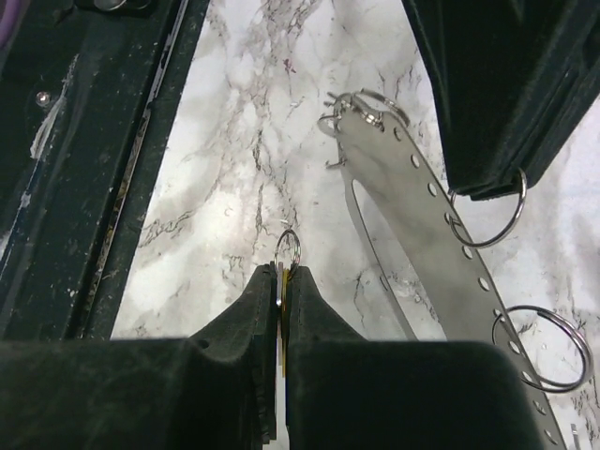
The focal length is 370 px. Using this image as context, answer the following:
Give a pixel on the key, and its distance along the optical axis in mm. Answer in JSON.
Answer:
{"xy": [279, 300], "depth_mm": 121}

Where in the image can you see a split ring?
[487,244]

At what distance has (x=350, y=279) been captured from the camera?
0.729 ft

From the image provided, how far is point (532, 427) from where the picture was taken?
3.0 cm

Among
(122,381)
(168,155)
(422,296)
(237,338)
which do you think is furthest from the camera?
(168,155)

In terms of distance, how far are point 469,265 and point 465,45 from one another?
0.406 feet

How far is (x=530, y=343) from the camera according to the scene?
20.2 centimetres

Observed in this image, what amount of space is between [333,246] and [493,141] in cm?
15.4

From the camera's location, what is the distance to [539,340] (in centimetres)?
20.2

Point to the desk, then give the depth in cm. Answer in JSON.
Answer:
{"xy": [234, 141], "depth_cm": 25.7}

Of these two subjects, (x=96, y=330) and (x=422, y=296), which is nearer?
(x=422, y=296)

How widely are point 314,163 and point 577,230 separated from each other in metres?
0.16

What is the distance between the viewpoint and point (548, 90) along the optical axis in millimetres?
72

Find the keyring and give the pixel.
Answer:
(582, 352)

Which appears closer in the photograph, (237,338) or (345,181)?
(237,338)

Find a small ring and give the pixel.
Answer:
(279,246)

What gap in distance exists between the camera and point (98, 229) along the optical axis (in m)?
0.25

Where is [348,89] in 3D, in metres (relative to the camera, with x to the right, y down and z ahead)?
(0.032, -0.097, 0.258)

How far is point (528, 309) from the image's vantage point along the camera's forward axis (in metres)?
0.21

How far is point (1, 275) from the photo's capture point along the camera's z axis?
0.25m

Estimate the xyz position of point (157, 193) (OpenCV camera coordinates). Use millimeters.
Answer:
(-100, -23, 252)

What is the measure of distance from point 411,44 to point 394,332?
0.657 feet
